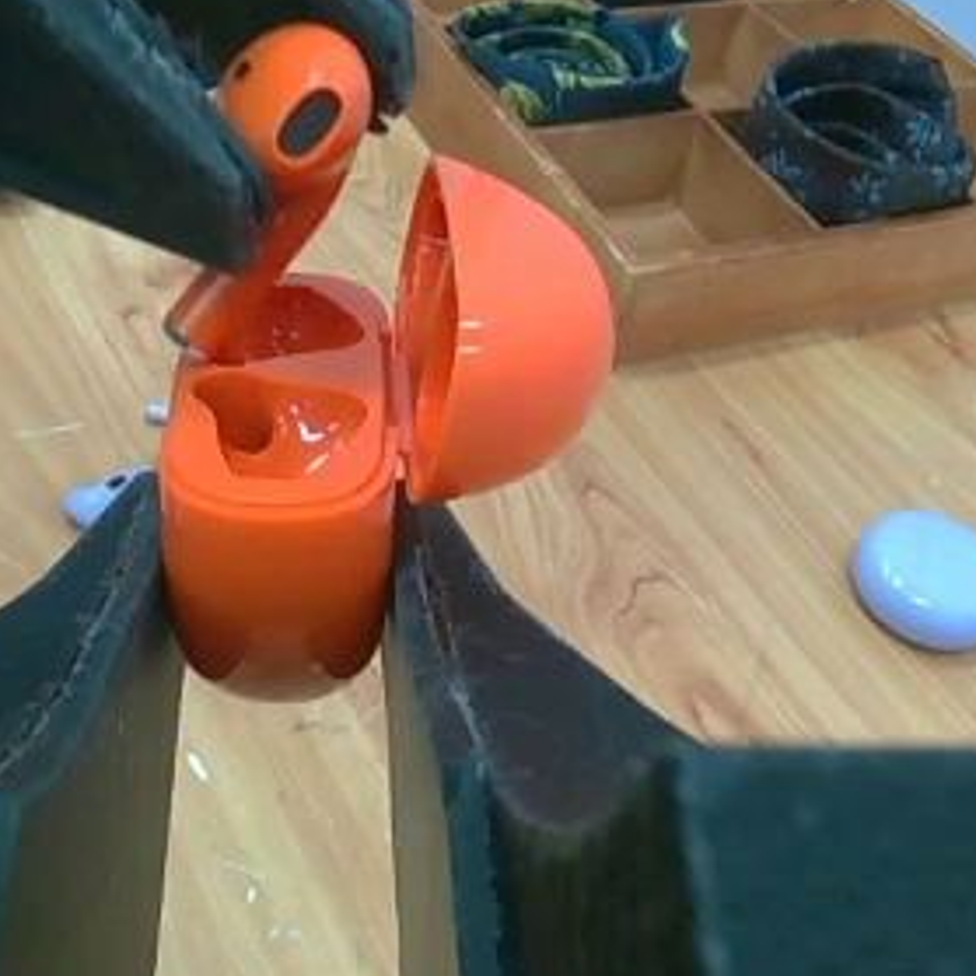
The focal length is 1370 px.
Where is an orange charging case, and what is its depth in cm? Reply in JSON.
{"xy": [323, 397], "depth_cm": 12.4}
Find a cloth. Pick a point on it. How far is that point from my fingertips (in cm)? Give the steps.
Where the fingertips would meet: at (287, 513), depth ~ 14.9 cm
Cloth: at (561, 61), depth ~ 59.9 cm
Forward = object depth - fingertip depth = 59.9 - 14.9 = 45.0 cm
Right of the fingertips ~ 10.1 cm
Down from the fingertips ~ -13.9 cm
Distance = sqrt(forward**2 + right**2 + down**2) = sqrt(45.0**2 + 10.1**2 + (-13.9)**2) = 48.2 cm
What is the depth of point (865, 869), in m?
0.032
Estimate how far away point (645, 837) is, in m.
0.040
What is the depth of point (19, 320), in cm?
48.6
